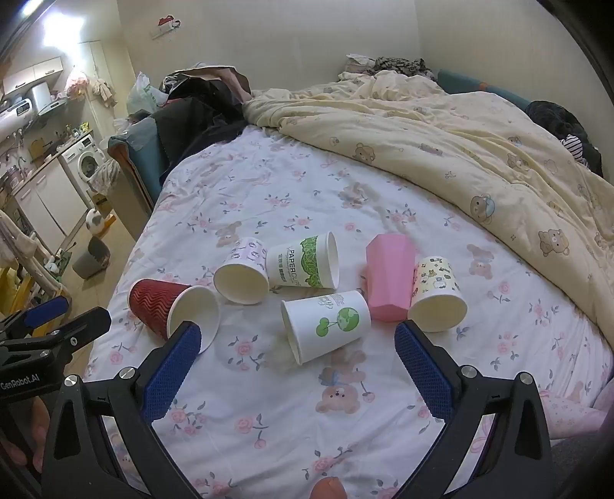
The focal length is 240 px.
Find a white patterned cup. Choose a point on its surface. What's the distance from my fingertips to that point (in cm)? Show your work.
Where the fingertips would meet: pixel (299, 320), depth: about 12.9 cm
White patterned cup: pixel (240, 279), depth: about 28.7 cm
Forward = object depth - fingertip depth = 28.7 - 12.9 = 15.8 cm
Right of the fingertips: about -7.2 cm
Down from the fingertips: about -0.7 cm
Distance = sqrt(forward^2 + right^2 + down^2) = sqrt(15.8^2 + (-7.2)^2 + (-0.7)^2) = 17.4 cm
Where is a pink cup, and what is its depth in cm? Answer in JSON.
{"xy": [391, 253], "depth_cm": 26.9}
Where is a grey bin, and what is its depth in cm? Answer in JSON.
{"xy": [94, 260], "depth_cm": 108.5}
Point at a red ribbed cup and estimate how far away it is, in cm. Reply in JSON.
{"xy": [152, 298], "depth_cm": 24.2}
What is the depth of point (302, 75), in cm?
125.5
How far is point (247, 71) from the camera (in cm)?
122.1
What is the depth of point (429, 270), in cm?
24.1
